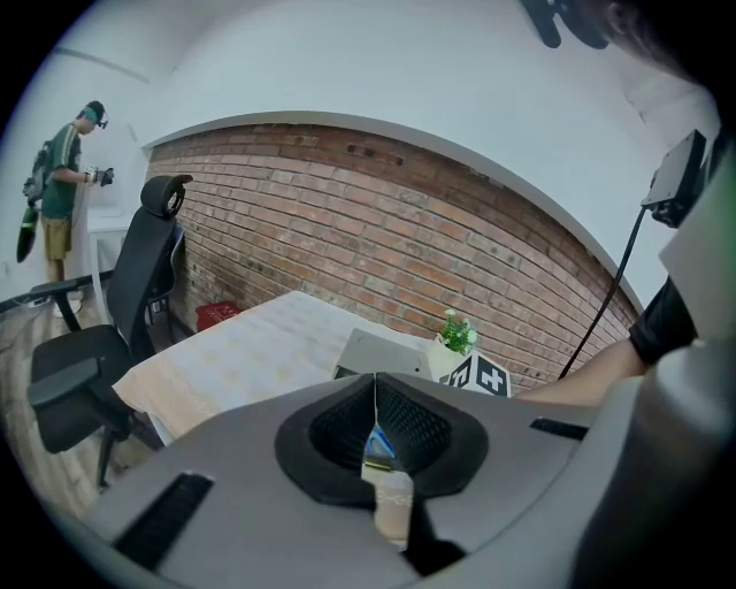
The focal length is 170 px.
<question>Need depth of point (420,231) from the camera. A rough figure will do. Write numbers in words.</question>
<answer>twenty-four inches</answer>
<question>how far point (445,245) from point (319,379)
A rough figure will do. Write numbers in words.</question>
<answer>twenty-three inches</answer>
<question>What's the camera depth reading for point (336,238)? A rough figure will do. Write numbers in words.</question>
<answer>twenty-five inches</answer>
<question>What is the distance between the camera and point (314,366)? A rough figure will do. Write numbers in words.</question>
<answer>fifteen inches</answer>
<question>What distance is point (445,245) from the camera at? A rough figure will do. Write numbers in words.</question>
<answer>twenty-three inches</answer>
